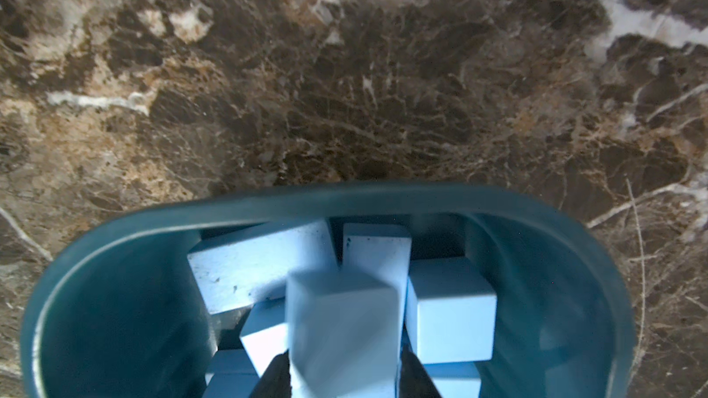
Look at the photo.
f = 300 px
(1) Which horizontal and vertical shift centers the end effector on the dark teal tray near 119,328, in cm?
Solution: 8 left, 1 up
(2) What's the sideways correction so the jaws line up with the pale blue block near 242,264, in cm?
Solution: 4 left
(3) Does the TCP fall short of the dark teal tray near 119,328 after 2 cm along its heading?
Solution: no
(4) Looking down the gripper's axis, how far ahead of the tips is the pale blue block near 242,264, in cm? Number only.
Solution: 4
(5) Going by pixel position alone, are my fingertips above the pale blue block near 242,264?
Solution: no
